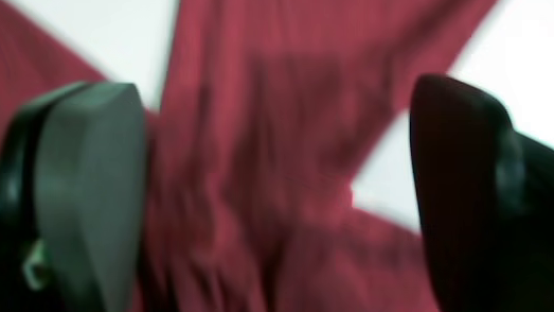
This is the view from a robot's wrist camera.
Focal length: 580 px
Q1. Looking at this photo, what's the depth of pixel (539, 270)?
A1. Around 3.1 inches.

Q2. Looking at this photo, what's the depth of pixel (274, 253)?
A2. Around 8.9 inches.

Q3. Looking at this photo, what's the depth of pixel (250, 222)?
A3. Around 8.8 inches.

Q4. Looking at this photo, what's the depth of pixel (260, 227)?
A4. Around 8.9 inches.

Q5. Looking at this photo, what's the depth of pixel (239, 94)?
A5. Around 8.9 inches.

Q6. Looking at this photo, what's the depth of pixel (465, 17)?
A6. Around 10.0 inches.

